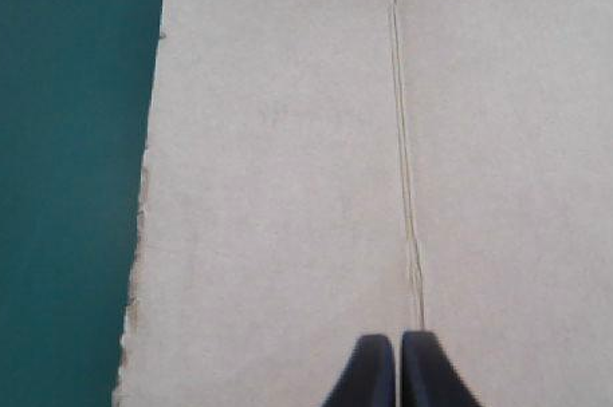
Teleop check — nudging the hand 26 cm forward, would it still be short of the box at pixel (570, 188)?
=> no
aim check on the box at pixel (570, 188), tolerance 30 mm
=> no
